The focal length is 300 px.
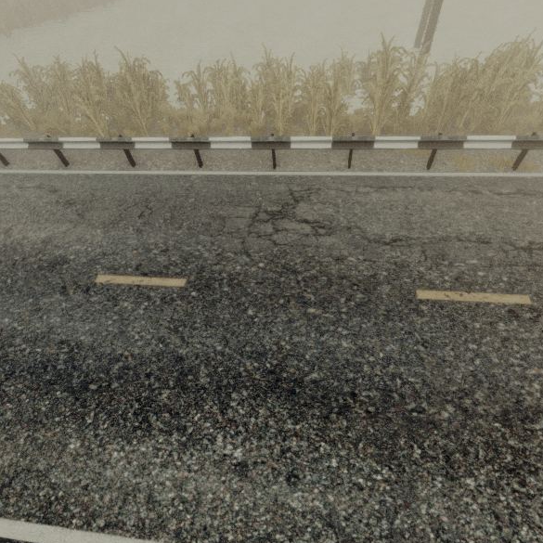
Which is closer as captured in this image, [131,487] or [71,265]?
[131,487]

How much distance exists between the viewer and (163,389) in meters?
4.38

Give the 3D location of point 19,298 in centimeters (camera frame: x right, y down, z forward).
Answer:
(-467, 51, 566)

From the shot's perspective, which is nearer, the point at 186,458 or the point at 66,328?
the point at 186,458

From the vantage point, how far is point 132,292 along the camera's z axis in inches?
217

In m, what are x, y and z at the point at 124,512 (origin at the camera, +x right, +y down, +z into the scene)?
(-1.76, 2.92, 3.57)

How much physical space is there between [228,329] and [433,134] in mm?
8087

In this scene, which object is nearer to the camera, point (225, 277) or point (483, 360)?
point (483, 360)

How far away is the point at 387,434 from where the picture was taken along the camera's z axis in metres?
3.74

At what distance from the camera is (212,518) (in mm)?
3442

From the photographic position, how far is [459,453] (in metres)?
3.55

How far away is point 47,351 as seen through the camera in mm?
4930

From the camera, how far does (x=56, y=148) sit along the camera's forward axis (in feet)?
26.9

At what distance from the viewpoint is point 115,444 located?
4.01m

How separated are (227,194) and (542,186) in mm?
7104

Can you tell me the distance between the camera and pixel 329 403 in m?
4.03

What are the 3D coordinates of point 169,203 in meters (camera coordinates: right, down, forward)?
(-2.39, -1.58, 7.12)

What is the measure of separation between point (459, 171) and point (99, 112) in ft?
32.9

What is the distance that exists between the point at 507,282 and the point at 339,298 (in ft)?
9.41

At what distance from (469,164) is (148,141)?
316 inches

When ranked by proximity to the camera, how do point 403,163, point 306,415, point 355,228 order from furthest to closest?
point 403,163
point 355,228
point 306,415

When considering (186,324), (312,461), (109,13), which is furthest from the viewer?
(109,13)

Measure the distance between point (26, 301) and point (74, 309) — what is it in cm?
103
